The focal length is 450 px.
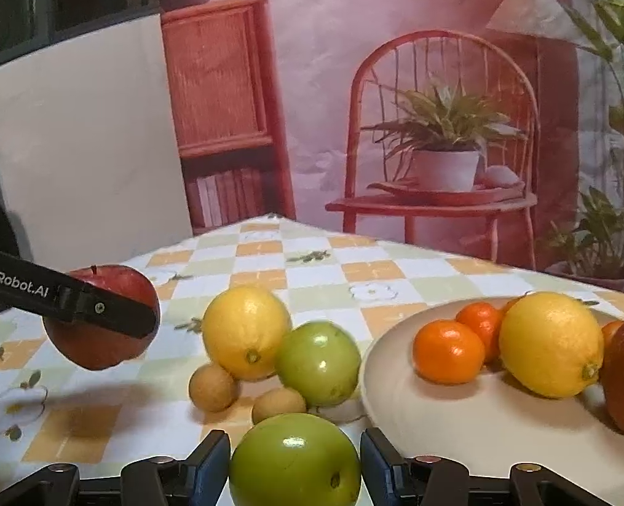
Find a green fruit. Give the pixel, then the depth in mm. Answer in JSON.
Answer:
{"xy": [295, 477], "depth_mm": 116}

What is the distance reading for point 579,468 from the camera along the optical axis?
168mm

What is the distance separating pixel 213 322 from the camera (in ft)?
0.860

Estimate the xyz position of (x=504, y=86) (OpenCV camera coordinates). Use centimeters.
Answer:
(39.2, -35.6, 84.7)

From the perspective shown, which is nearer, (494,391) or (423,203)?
(494,391)

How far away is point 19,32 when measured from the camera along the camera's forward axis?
1134 millimetres

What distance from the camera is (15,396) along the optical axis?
0.271 meters

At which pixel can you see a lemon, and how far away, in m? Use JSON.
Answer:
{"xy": [550, 345], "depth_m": 0.201}

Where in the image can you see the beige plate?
(532, 455)

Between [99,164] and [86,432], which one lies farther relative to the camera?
[99,164]

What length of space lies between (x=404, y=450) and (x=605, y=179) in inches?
39.37

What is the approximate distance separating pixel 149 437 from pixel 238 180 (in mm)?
705

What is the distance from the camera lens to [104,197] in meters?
1.192

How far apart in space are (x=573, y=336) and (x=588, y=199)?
0.904 meters

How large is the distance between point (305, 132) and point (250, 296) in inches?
25.78

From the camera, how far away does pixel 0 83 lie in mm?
1061

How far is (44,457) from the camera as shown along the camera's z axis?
0.682ft

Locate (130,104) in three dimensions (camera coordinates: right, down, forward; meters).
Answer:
(-0.478, -0.418, 1.126)

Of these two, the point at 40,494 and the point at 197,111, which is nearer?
the point at 40,494

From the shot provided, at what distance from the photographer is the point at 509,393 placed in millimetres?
230
